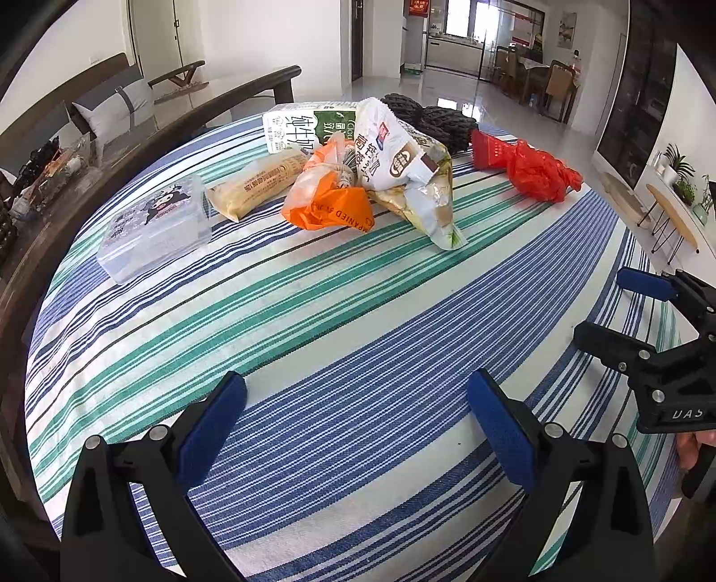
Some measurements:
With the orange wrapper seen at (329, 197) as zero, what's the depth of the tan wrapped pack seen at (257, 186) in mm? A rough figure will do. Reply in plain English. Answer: It's 40 millimeters farther away.
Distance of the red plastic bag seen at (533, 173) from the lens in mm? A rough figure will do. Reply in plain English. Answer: 176 millimeters or so.
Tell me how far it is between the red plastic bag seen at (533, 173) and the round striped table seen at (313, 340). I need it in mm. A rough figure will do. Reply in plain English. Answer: The distance is about 213 millimeters.
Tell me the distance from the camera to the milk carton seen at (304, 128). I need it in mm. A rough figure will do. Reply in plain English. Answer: The camera is 220 millimeters from the milk carton seen at (304, 128).
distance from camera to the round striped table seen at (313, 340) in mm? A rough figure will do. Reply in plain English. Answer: 126 millimeters, roughly.
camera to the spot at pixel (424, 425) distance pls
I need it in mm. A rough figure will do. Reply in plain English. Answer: It's about 103 millimeters away.
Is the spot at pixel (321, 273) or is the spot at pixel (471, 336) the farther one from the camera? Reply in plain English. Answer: I think the spot at pixel (321, 273).
